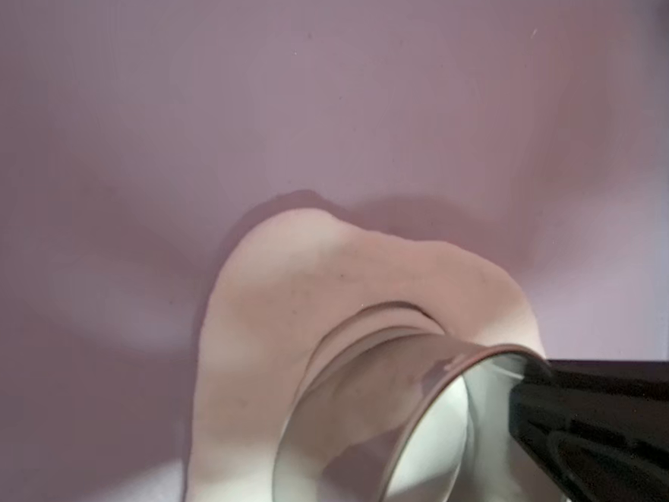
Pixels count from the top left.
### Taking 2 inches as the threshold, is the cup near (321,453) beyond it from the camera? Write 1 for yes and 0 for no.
1

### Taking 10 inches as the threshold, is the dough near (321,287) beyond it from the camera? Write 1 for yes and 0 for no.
0

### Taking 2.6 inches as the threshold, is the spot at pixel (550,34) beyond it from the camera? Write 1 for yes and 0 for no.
1

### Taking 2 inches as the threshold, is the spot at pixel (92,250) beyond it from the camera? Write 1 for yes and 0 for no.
1

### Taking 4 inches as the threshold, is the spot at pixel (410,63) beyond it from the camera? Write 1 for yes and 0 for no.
1

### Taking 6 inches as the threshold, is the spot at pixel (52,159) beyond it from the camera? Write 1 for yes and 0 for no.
0

